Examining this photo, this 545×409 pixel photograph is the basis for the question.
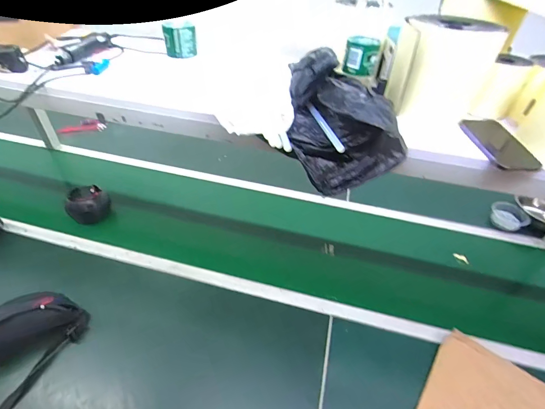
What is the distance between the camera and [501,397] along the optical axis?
0.67 metres

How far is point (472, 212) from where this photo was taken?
1.22 meters

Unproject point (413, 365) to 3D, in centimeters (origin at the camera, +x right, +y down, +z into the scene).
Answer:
(33.2, 37.9, 71.4)

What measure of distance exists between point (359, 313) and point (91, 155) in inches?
48.35

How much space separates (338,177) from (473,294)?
1102 mm

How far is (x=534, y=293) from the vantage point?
3.090 feet

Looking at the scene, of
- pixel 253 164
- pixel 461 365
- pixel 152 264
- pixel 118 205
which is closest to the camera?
pixel 461 365

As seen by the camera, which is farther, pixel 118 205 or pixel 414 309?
pixel 414 309

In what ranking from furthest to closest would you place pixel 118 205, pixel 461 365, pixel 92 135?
pixel 92 135
pixel 118 205
pixel 461 365

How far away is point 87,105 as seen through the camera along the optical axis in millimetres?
619

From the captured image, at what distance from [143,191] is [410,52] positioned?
3.484 ft

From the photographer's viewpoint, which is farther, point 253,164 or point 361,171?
point 253,164

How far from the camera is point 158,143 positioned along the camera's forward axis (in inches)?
54.48

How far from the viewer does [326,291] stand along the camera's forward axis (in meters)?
1.15

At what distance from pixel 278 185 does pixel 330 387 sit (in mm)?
721

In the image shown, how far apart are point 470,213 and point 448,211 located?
119 mm

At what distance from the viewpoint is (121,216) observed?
44.50 inches

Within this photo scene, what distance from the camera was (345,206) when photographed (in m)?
1.16

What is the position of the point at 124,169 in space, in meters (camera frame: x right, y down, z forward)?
(-0.611, -0.144, 1.253)

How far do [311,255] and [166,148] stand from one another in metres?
0.81

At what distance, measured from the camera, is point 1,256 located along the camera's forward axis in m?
0.91

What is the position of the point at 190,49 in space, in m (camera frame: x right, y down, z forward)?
(-0.160, -0.301, 0.590)

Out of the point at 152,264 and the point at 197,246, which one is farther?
the point at 197,246
